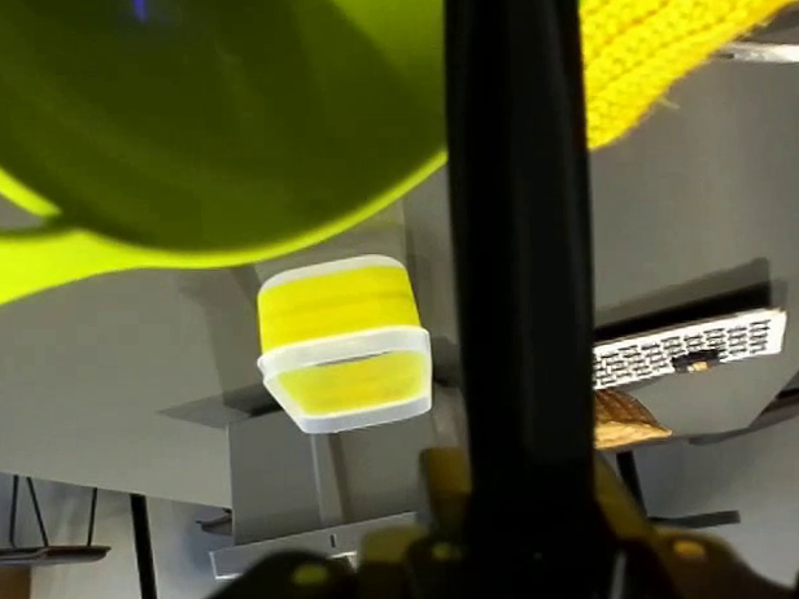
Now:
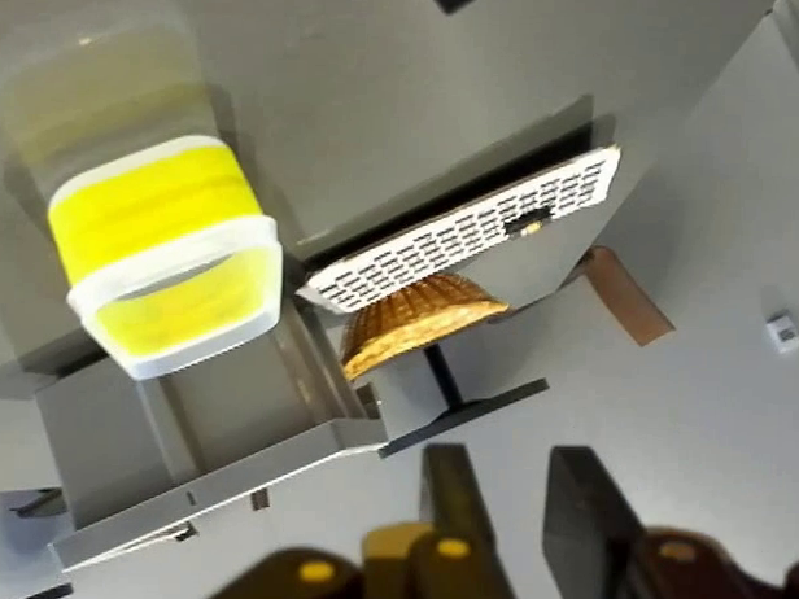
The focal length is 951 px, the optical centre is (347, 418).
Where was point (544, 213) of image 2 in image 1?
[712, 355]
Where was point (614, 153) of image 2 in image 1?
[779, 314]
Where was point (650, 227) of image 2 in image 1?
out of view
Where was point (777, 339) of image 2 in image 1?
out of view
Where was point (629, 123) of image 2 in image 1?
out of view
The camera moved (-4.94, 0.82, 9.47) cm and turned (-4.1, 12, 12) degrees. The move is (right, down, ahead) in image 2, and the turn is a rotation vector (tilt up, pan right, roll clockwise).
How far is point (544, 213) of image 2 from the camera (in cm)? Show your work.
In image 1: (712, 355)
Lens distortion: small
Without the rotation = (712, 355) rotated by (4.1, -12, -12) degrees = (475, 240)
Parallax in x = 475 − 544 = -69 px
Pixels from centre = 475 − 347 = 128 px
Depth = (focal length × move right − pixels from centre × move ahead) / parallax = (951 × (-4.94) − 128 × 9.47) / (-69) = (-4697.94 − 1212.16) / (-69) = -5910.1 / (-69) = 85.7 cm
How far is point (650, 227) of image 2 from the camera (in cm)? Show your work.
In image 1: out of view, so can't triangulate
Depth ≈ 315.0 cm
